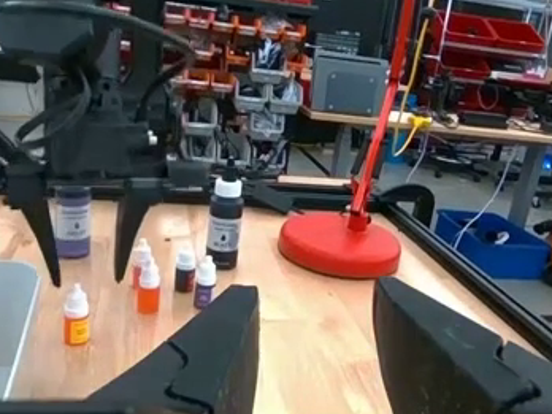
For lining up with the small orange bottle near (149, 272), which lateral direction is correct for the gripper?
Left
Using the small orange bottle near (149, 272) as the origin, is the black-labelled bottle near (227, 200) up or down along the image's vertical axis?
Up
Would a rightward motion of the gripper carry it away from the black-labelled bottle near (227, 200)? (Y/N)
Y
